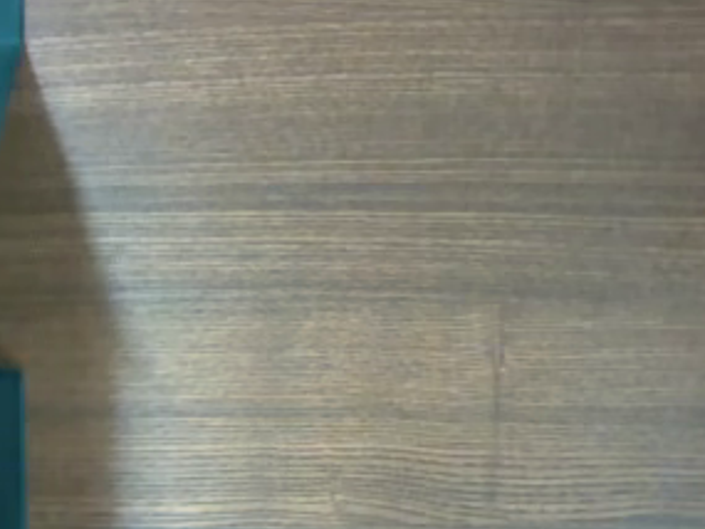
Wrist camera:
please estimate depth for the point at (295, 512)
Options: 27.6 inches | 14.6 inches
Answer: 14.6 inches
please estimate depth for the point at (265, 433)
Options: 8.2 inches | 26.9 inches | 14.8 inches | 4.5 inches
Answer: 14.8 inches
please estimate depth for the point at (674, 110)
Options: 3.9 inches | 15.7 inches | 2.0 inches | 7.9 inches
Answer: 15.7 inches
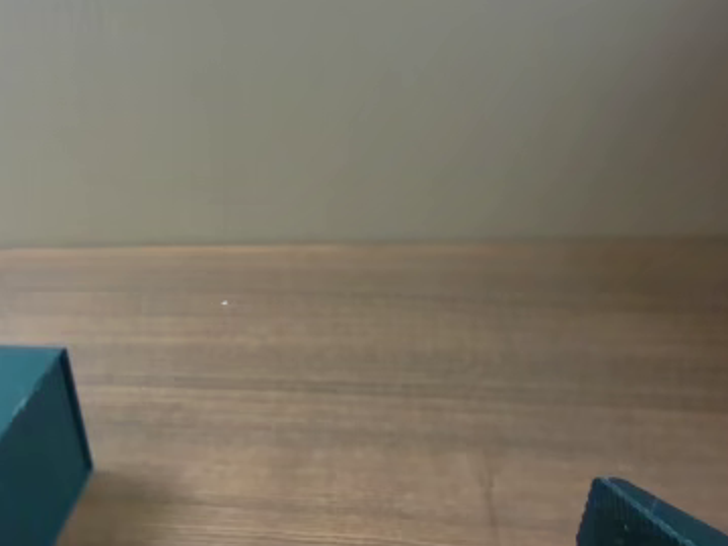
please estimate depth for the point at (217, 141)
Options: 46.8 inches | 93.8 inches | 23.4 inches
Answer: 23.4 inches
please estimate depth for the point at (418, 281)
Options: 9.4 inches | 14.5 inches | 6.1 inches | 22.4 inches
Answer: 22.4 inches
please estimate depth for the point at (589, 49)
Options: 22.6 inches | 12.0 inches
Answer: 22.6 inches
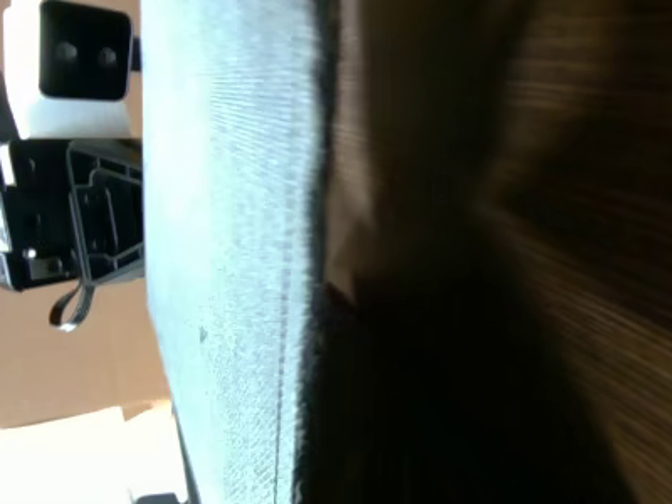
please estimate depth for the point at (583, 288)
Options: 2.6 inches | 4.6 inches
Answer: 4.6 inches
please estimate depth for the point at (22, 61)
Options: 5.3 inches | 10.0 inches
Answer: 10.0 inches
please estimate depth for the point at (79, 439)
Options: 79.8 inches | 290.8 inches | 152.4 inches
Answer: 79.8 inches
